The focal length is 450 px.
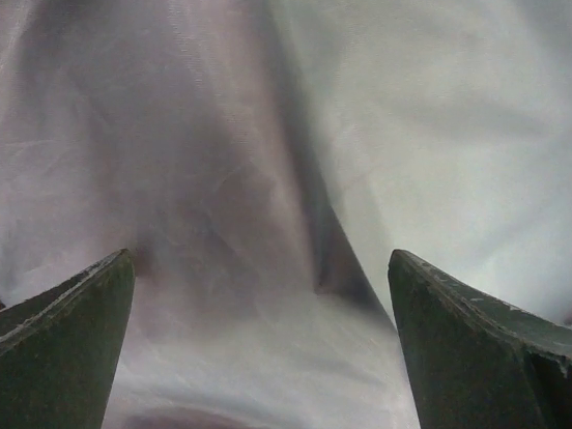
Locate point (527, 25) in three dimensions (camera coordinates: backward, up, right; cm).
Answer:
(-16.5, 6.9, 8.8)

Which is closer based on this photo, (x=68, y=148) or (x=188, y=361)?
(x=68, y=148)

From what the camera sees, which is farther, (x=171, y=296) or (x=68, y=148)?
(x=171, y=296)

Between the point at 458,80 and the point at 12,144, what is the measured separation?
0.511 ft

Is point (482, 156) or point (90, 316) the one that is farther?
point (482, 156)

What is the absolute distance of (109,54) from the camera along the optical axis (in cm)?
12.6

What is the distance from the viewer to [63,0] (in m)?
0.115

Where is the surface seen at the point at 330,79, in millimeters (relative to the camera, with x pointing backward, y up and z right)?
(-160, 48, 16)

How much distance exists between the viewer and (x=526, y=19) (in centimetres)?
16.4

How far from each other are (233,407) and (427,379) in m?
0.095

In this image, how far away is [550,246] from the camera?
21.4 cm

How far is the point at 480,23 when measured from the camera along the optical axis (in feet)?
0.535

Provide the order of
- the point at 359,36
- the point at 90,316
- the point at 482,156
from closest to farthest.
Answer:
1. the point at 90,316
2. the point at 359,36
3. the point at 482,156

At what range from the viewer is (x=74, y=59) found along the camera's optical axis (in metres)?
0.125

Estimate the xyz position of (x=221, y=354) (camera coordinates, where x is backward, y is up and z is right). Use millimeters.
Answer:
(-175, -55, -26)

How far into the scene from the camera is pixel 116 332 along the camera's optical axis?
0.426 ft

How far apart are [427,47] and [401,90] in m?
0.018

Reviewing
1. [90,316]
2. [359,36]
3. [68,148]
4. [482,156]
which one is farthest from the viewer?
[482,156]

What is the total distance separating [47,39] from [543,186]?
196mm

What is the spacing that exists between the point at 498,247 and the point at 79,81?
0.603ft

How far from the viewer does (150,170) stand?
0.480 ft

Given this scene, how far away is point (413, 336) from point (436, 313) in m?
0.019

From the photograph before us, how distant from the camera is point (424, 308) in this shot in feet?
0.387
